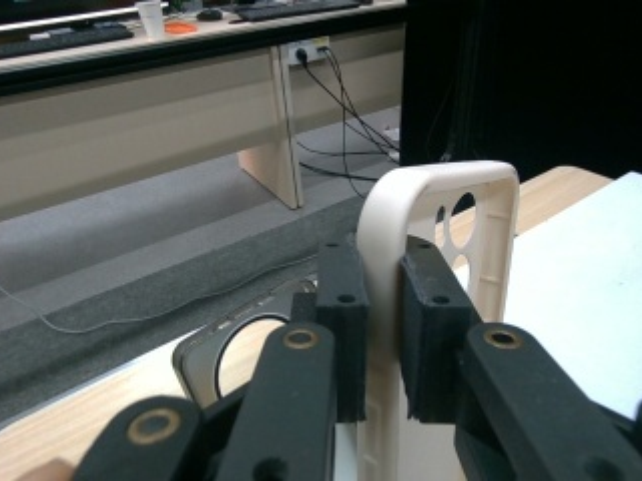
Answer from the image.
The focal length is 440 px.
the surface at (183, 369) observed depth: 19.4 cm
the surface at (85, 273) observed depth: 165.5 cm
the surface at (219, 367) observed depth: 20.6 cm
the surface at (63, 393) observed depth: 122.4 cm
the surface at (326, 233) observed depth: 172.8 cm
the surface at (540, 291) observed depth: 41.9 cm
